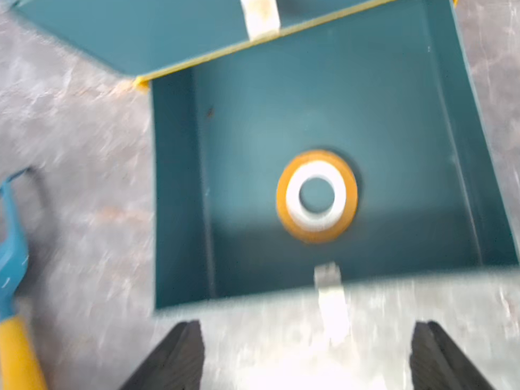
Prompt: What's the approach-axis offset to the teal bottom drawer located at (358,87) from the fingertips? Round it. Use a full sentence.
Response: For the fingertips to be even with the teal bottom drawer located at (358,87), the arm must advance 0.18 metres.

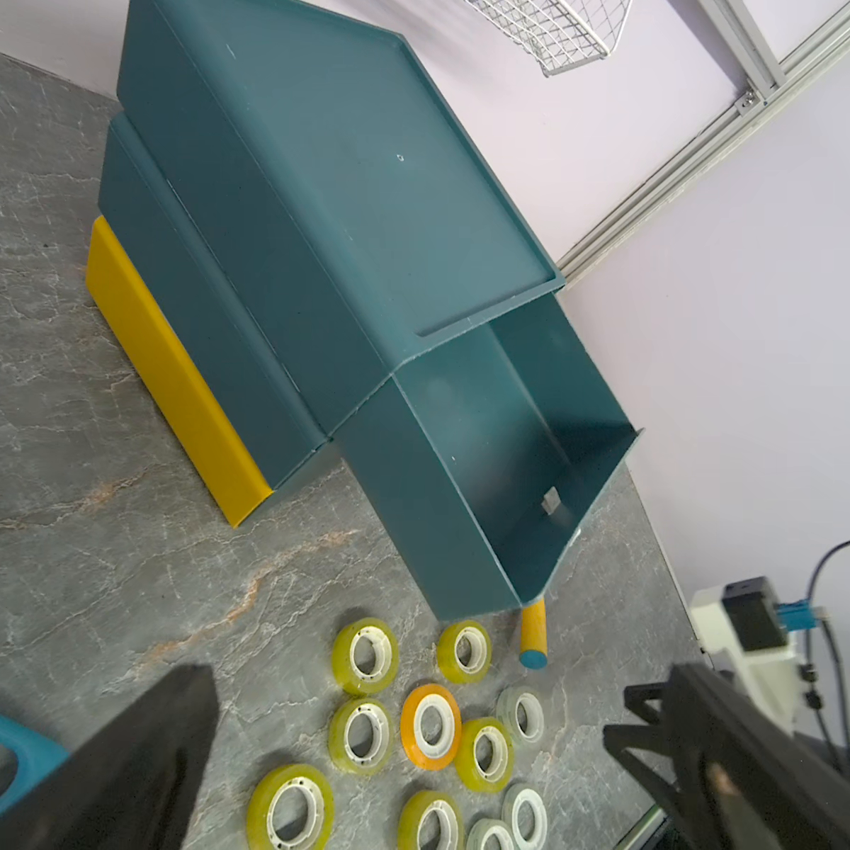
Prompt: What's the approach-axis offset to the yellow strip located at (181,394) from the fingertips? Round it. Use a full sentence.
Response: For the fingertips to be even with the yellow strip located at (181,394), the arm must advance 0.22 metres.

